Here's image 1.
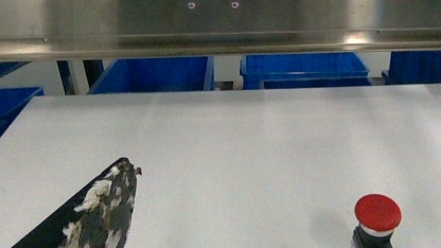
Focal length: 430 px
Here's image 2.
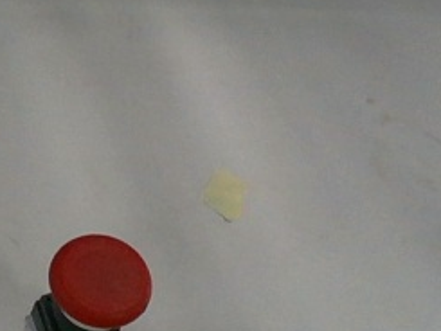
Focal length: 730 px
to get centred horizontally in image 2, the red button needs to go right.
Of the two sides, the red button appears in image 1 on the right.
